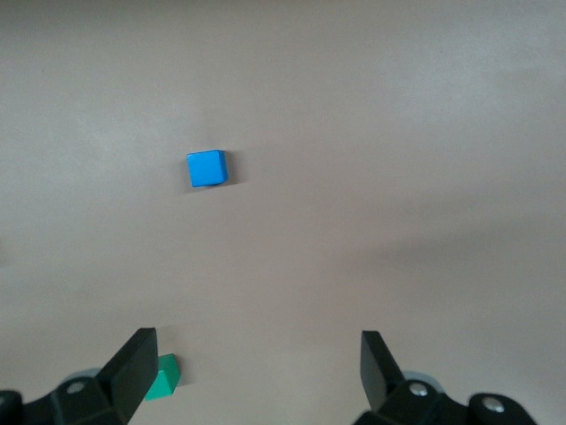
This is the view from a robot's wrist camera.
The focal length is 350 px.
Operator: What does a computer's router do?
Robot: A router passes data between networks, such as a home network and the internet.
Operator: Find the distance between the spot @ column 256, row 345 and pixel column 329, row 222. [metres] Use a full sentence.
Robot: The distance from the spot @ column 256, row 345 to pixel column 329, row 222 is 0.253m.
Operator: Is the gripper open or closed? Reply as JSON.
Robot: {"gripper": "open"}
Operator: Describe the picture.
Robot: A blue block and a green block sit on a plain greyish surface, with two black gripper fingers at the bottom edge.
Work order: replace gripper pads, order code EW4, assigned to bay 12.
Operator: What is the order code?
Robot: The order code is EW4.
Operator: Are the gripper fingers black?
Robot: Yes, the gripper fingers are black.
